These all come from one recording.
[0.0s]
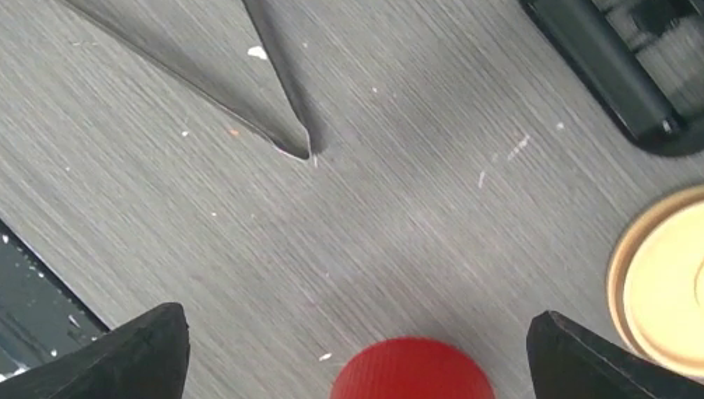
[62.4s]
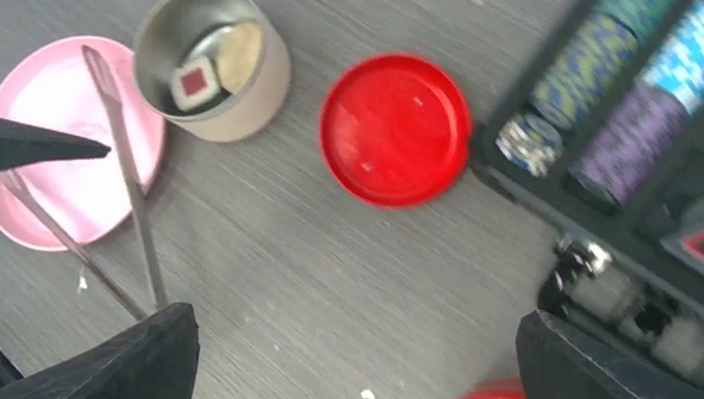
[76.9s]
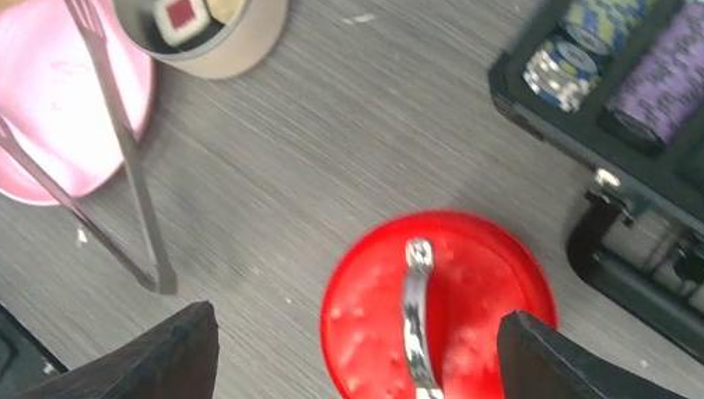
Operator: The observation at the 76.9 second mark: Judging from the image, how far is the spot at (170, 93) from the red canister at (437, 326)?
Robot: 34.0 centimeters.
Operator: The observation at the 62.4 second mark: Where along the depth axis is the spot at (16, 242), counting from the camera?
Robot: 57.5 centimeters.
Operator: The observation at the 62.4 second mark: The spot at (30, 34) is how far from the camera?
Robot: 62.9 centimeters.
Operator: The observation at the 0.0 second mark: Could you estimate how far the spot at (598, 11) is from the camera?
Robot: 29.9 centimeters.
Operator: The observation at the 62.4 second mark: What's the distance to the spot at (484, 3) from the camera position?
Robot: 49.4 centimeters.
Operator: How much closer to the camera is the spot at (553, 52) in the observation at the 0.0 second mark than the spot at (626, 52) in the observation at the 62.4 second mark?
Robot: 6.5 centimeters.
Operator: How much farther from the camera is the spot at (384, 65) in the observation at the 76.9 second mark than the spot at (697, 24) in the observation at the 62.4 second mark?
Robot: 7.2 centimeters.
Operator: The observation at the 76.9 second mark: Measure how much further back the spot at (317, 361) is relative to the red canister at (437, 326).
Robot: 19.1 centimeters.
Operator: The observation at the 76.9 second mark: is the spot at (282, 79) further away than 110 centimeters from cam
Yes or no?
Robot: No.
